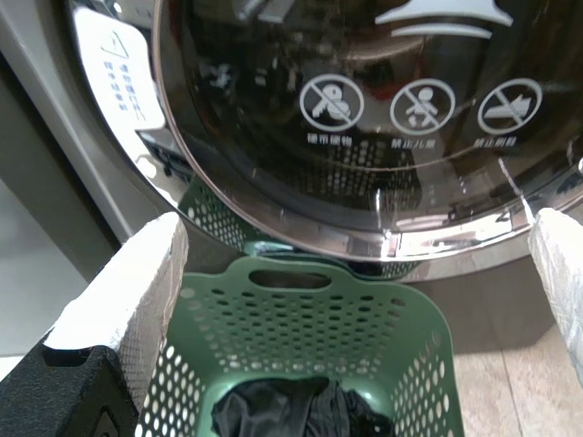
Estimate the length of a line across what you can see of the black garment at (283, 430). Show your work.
Real size ≈ 27.5 cm
Edges: (213, 430), (393, 430)
Size in the image = 393 - 213 = 180 px
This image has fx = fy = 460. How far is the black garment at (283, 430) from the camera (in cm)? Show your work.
Depth = focal length × real size / size in the image = 460 × 27.5 / 180 = 70.3 cm
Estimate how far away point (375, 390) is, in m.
0.753
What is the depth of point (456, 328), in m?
0.717
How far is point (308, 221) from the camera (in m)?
0.486
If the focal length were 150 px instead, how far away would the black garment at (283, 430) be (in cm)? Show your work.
Depth = focal length × real size / size in the image = 150 × 27.5 / 180 = 22.9 cm
